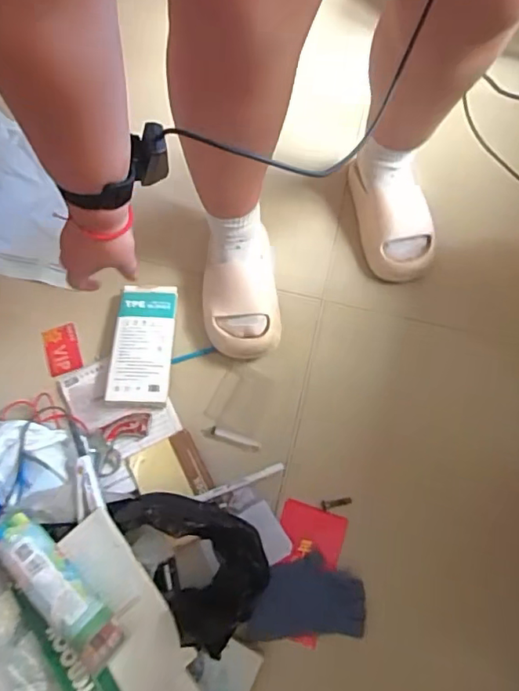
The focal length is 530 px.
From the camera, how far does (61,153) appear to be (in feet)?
1.350

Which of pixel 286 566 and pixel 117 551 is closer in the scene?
pixel 117 551

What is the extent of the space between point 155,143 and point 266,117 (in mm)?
183

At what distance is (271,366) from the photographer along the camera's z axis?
2.775ft

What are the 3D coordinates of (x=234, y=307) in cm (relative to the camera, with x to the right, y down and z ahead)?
(-4.0, -6.0, 81.4)

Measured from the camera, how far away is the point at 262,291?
0.827m

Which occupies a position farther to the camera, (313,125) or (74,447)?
(313,125)

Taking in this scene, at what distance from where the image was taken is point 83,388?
2.679 ft

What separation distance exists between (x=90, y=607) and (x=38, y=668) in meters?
0.118

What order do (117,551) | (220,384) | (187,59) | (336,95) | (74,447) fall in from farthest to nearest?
1. (336,95)
2. (220,384)
3. (74,447)
4. (117,551)
5. (187,59)

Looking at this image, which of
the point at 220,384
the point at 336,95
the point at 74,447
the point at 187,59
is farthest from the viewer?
the point at 336,95

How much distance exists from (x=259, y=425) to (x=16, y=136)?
2.415 ft

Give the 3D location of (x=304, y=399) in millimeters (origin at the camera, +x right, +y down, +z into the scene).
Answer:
(70, 83, 849)

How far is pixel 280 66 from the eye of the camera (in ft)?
1.711

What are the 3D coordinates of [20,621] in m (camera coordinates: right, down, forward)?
(-0.294, 0.337, 0.668)

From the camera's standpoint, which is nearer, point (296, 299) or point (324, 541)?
point (324, 541)

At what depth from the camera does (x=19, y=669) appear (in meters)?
0.644

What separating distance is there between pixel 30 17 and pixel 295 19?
0.260m

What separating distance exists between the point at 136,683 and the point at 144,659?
0.027m

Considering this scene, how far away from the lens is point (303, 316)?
0.896 m

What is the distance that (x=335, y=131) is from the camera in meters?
1.030

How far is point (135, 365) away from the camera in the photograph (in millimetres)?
799

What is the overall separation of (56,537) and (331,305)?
54.2 cm
